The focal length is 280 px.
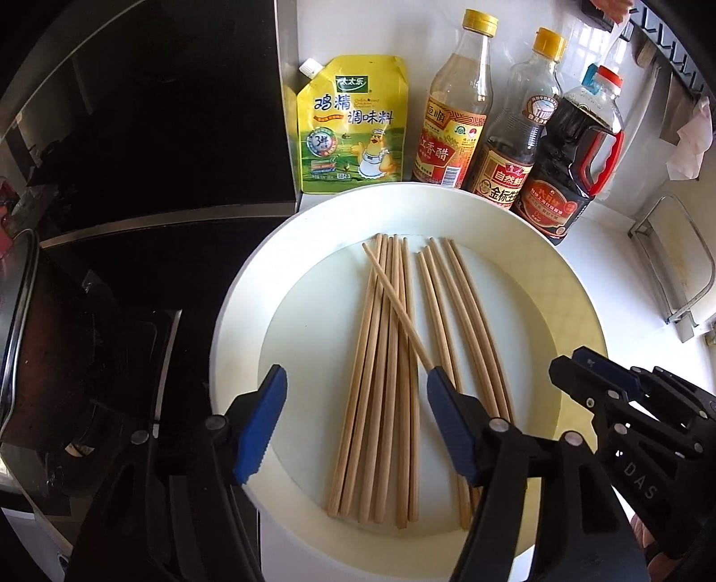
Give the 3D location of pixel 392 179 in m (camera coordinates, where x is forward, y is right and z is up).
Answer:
(0.311, 0.043, 0.148)

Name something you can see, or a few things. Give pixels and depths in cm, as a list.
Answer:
- bottles (506, 148): 23.0 cm
- plate (233, 314): 15.8 cm

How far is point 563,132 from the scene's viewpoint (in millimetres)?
188

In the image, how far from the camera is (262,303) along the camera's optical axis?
7.58 inches

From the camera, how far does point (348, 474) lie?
0.154 meters

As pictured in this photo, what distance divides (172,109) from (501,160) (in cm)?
34.4

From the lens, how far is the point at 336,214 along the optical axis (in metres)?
0.213

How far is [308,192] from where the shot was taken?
1.055 ft

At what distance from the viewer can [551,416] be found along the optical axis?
6.99 inches

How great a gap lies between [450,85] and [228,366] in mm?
296

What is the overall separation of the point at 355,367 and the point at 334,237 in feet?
0.363

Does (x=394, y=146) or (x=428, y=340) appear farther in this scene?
(x=394, y=146)

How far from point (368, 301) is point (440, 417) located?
0.130 metres

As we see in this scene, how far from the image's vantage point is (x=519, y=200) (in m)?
0.292

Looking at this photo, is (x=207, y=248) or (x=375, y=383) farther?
(x=207, y=248)

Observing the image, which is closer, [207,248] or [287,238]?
[287,238]

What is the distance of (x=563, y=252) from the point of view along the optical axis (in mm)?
304

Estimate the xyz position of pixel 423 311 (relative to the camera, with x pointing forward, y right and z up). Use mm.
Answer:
(221, 54, -9)
